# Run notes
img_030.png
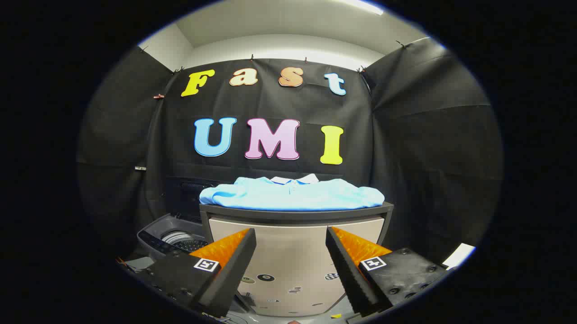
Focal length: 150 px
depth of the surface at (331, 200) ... 27 cm.
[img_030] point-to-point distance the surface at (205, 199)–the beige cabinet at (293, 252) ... 21 cm.
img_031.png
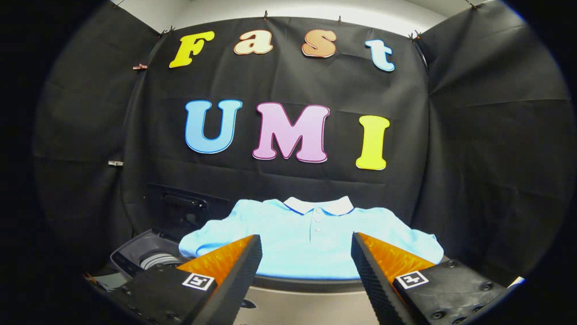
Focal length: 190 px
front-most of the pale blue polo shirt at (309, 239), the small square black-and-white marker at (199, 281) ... The small square black-and-white marker.
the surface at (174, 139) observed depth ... 89 cm.
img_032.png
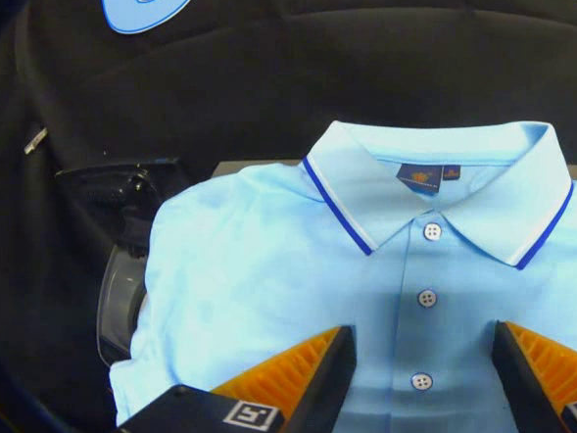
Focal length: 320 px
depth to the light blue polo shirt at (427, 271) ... 15 cm.
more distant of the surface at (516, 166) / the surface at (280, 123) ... The surface at (280, 123).
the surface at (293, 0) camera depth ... 46 cm.
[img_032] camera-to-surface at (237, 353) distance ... 16 cm.
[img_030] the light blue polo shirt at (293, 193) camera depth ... 33 cm.
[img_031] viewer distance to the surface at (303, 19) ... 83 cm.
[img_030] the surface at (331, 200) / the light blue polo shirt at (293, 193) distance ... 9 cm.
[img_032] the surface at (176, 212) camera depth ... 23 cm.
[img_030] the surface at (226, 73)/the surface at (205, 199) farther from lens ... The surface at (226, 73).
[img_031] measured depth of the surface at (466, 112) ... 52 cm.
